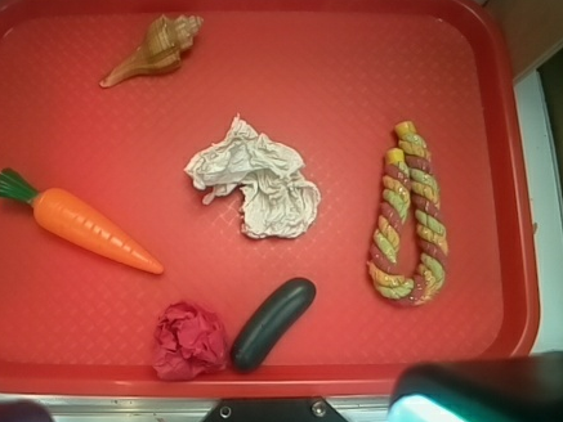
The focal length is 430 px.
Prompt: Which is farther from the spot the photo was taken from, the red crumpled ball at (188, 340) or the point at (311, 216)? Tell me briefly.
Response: It's the point at (311, 216).

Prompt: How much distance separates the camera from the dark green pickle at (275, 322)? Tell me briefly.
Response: I'd estimate 10.3 inches.

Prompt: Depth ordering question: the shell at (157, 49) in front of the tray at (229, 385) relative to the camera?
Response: No

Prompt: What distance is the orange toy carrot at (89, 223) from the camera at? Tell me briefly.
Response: Depth: 10.4 inches.

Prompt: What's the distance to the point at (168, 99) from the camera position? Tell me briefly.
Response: The depth is 12.3 inches.

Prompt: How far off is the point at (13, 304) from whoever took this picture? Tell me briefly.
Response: Somewhere near 10.4 inches.

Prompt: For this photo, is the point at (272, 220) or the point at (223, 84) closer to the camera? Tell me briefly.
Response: the point at (272, 220)

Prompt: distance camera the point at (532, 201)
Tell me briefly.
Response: Roughly 13.5 inches from the viewpoint.

